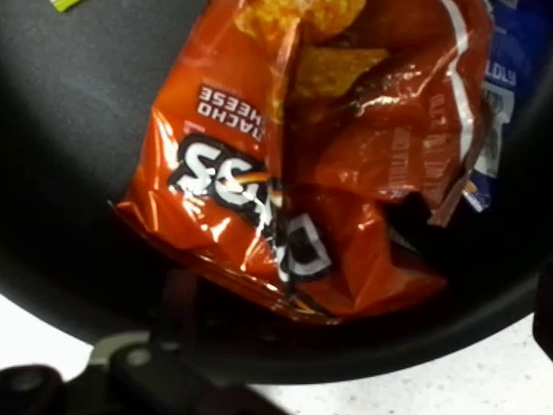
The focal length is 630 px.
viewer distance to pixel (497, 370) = 0.288m
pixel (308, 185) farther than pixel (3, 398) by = 0.099m
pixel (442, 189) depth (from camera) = 0.188m
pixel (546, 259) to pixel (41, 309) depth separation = 0.028m
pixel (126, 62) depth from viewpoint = 0.226m
